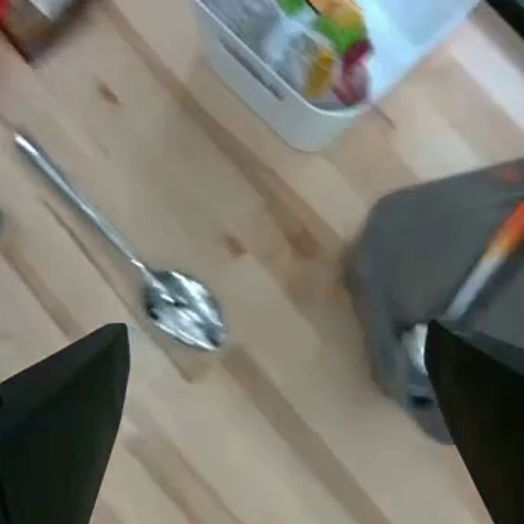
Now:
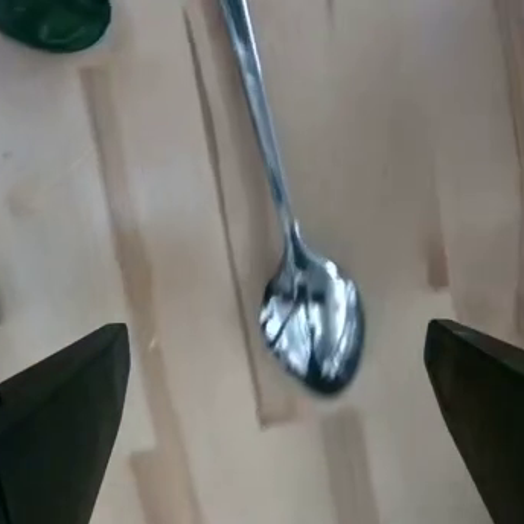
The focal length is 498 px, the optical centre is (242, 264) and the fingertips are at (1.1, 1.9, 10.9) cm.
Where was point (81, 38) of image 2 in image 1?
out of view
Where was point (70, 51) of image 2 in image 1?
out of view
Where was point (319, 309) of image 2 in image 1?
[192, 309]
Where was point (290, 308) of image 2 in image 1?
[172, 313]
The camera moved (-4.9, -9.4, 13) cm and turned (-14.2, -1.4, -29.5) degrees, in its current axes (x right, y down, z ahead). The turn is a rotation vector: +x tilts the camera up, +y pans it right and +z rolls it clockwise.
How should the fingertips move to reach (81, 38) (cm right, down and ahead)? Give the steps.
In image 1: out of view, so can't triangulate
Depth by eye ≈ 16.7 cm
Right of the camera ≈ -5.5 cm
Down from the camera ≈ -7.7 cm
Offset = (right, down, depth) - fingertips = (-5.5, -7.7, 16.7) - (1.1, 1.9, 10.9) = (-6.6, -9.6, 5.8) cm
Is that point where the fingertips would close? no
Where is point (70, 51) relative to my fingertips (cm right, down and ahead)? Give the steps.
In image 1: out of view, so can't triangulate
Depth by eye ≈ 17.0 cm
Right of the camera = (x - centre x) · depth / focal length = (70 - 242) · 17.0 / 498 = -5.9 cm
Down from the camera = (y - centre y) · depth / focal length = (51 - 264) · 17.0 / 498 = -7.3 cm
Offset = (right, down, depth) - fingertips = (-5.9, -7.3, 17.0) - (1.1, 1.9, 10.9) = (-7.0, -9.2, 6.1) cm
Is that point where the fingertips would close? no
